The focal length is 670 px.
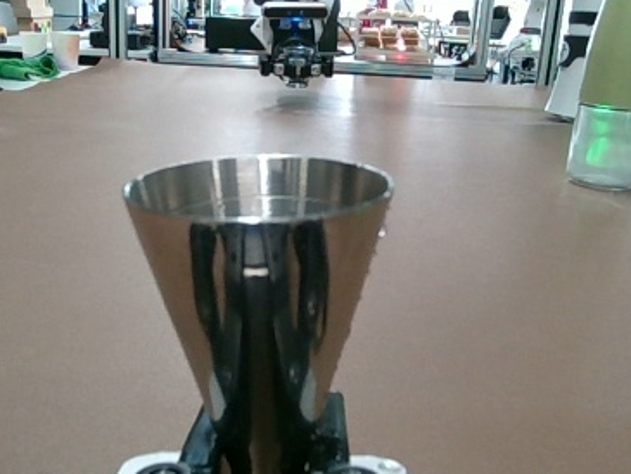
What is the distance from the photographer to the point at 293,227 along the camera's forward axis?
0.10 m

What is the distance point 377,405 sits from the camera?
28.5 centimetres

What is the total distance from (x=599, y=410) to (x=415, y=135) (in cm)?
67.9

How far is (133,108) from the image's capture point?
3.350ft

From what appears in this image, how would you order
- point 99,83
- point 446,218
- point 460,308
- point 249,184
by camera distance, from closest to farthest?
point 249,184, point 460,308, point 446,218, point 99,83

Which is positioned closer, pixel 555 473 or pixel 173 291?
pixel 173 291

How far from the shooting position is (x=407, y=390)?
29.9 centimetres

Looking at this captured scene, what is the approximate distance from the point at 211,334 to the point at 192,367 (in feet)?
0.05

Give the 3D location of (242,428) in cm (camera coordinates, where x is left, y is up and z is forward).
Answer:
(1.3, -3.4, 12.1)

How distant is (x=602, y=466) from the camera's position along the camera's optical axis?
25.5 cm

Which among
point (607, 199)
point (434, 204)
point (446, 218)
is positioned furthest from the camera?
point (607, 199)

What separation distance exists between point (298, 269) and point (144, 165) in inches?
23.55

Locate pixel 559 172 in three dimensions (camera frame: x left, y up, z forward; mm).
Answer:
(-278, 74, 759)

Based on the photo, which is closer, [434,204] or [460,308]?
[460,308]

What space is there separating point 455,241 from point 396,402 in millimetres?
233

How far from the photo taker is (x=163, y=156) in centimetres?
71.3

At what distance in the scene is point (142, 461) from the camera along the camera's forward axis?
0.494 ft

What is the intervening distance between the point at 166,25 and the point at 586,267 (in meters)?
2.24

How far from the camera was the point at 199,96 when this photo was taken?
1203 millimetres

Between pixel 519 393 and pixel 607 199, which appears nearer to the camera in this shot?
pixel 519 393

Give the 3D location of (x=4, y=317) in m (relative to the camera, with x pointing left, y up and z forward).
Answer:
(0.157, -0.040, 0.339)

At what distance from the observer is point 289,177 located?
13.9cm

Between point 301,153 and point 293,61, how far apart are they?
0.38 metres
